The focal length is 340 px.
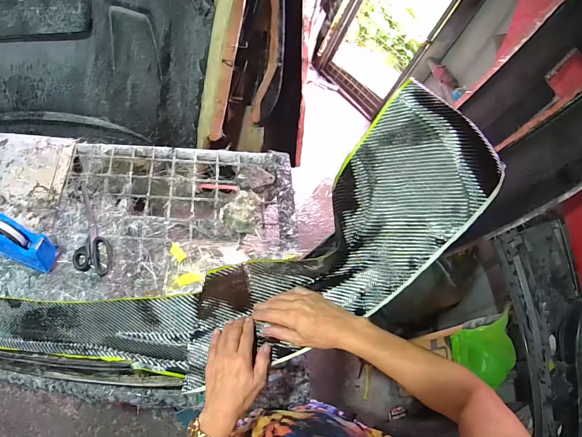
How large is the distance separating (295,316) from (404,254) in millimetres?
203

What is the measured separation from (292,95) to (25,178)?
1255 millimetres

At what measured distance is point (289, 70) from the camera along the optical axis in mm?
1456

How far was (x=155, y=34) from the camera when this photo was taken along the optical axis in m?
1.155

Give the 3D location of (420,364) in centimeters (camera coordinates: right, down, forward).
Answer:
(17.6, 18.7, 39.1)

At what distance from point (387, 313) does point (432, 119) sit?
143.5cm

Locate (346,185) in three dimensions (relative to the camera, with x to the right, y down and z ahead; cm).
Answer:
(9.1, -5.4, 54.9)

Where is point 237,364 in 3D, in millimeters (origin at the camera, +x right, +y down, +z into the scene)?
(-69, 202, 433)

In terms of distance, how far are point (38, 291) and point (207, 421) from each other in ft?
1.529

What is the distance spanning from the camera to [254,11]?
1.383 m

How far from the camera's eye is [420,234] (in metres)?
0.518

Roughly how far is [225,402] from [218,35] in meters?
1.225

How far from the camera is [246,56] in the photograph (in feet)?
4.990

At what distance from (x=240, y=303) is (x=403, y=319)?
1.381 metres

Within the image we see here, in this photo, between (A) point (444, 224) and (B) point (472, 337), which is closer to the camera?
(A) point (444, 224)

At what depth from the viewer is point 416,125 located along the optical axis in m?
0.514

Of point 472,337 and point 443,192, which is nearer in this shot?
point 443,192

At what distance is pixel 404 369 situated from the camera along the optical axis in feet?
1.307

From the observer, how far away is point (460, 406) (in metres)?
0.356

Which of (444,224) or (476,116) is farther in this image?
(476,116)

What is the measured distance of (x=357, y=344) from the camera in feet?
1.450
